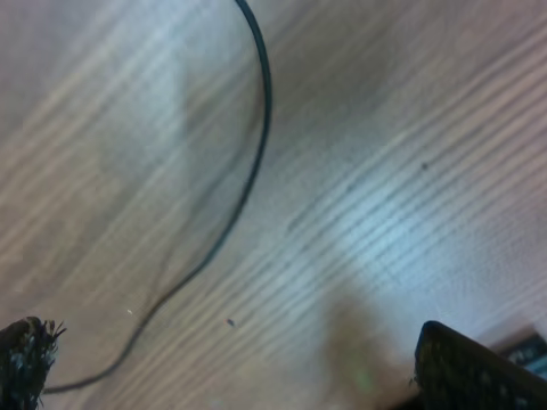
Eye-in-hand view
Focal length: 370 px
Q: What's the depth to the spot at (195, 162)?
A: around 22.9 centimetres
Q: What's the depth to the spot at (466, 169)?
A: around 24.2 centimetres
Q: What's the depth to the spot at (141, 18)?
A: around 19.3 centimetres
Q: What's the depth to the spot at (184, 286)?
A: around 26.8 centimetres
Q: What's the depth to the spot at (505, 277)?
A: around 27.9 centimetres
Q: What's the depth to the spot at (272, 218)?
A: around 24.8 centimetres
